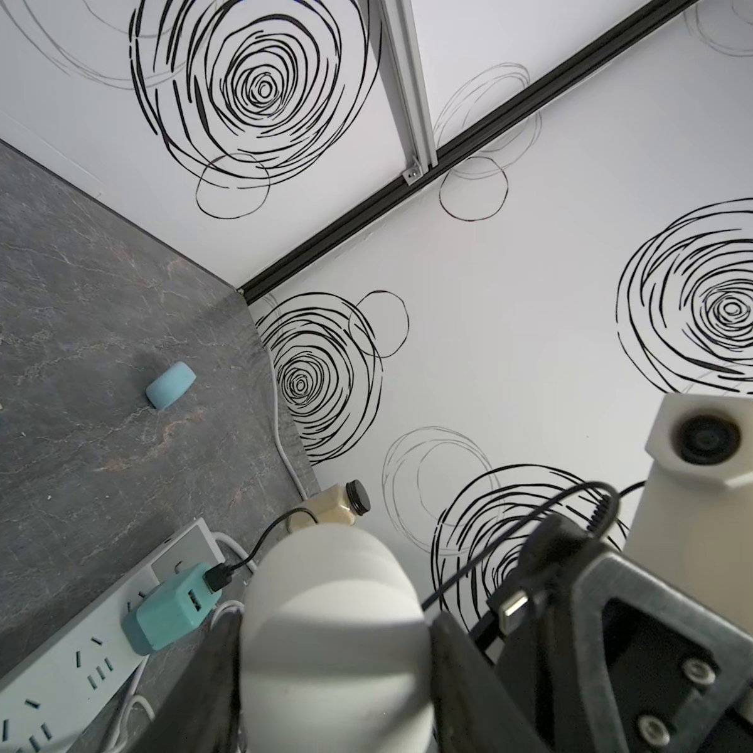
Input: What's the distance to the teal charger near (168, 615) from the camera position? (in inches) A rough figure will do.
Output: 10
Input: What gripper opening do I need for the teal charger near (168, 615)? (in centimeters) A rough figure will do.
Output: 3
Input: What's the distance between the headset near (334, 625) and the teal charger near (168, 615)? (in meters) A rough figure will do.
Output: 0.22
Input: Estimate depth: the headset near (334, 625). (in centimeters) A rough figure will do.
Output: 8
